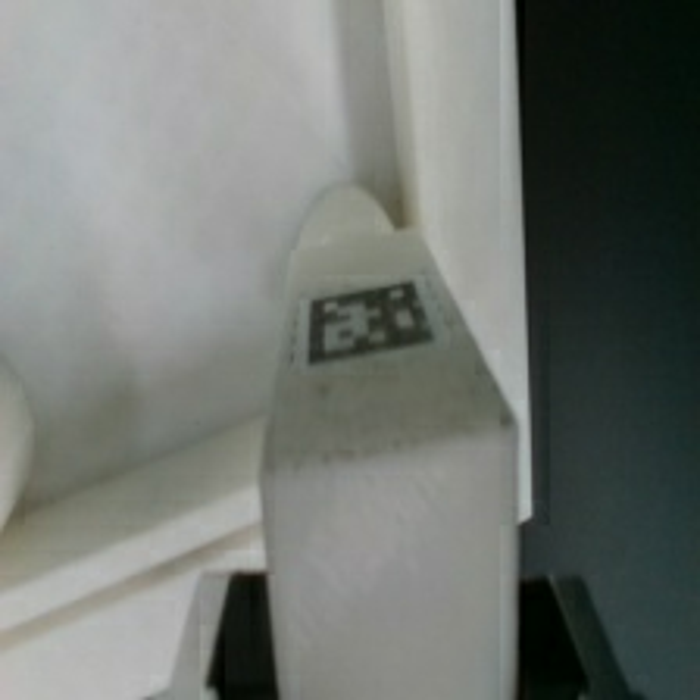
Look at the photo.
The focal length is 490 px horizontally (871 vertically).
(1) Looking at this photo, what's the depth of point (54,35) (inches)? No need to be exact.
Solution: Point (54,35) sits about 5 in away.
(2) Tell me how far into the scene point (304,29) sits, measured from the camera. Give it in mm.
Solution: 138 mm, roughly.
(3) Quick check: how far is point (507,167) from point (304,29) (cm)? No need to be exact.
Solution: Best guess: 6 cm.
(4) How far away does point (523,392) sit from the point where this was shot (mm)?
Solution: I'd say 139 mm.
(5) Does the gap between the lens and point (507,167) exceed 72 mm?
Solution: yep
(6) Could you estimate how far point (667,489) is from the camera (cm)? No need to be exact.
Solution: Approximately 19 cm.
